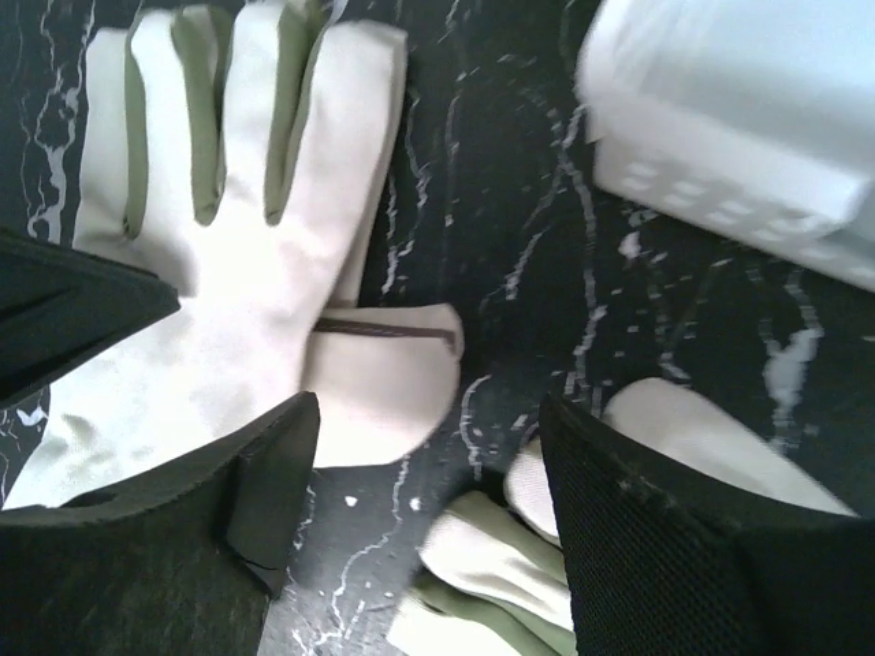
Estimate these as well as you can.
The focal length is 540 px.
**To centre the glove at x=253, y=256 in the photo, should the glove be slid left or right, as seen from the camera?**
Right.

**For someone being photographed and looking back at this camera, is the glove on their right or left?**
Right.

